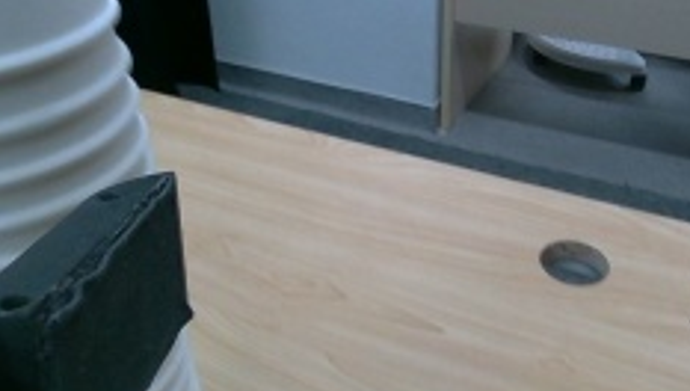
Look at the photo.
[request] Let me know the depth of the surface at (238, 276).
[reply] 1.6 feet
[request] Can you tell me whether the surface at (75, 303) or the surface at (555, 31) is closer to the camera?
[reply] The surface at (75, 303)
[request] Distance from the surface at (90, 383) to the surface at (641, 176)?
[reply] 5.6 feet
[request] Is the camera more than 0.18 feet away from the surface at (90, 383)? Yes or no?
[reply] Yes
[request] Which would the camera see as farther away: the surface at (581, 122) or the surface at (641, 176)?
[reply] The surface at (581, 122)
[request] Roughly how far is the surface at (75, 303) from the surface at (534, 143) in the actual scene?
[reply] 5.8 feet
